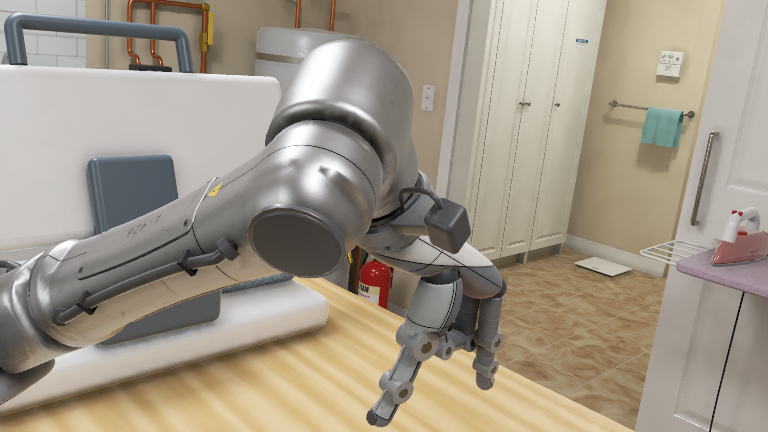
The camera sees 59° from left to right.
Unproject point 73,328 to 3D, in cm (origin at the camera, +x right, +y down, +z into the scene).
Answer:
(-20.2, 7.3, 44.2)

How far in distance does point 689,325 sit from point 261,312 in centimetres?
178.0

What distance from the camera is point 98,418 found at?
831 millimetres

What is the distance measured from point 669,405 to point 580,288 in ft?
6.310

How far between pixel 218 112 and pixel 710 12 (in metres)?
4.126

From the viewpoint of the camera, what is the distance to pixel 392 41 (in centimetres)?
326.0

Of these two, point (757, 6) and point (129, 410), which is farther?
point (757, 6)

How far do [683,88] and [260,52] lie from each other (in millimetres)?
2893

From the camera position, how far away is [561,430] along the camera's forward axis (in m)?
0.909

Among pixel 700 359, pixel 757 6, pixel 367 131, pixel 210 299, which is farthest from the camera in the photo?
pixel 700 359

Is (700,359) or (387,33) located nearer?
(700,359)

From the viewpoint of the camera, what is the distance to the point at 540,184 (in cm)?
453.0

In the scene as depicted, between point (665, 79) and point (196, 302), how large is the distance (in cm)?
430.1

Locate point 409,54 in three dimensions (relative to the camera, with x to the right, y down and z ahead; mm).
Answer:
(120, -758, 3190)

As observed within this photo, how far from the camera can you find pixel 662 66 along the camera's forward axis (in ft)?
14.738

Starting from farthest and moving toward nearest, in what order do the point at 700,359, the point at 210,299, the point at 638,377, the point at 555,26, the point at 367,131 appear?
the point at 555,26
the point at 638,377
the point at 700,359
the point at 210,299
the point at 367,131

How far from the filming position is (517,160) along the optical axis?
4275mm

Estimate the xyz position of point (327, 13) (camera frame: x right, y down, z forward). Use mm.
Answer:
(-295, -1058, 3550)

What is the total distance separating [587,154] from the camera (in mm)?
5002

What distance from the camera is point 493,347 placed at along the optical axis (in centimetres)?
52.9

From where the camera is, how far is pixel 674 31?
4.461 metres

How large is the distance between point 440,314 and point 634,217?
4.664 meters

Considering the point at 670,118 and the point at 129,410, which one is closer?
the point at 129,410
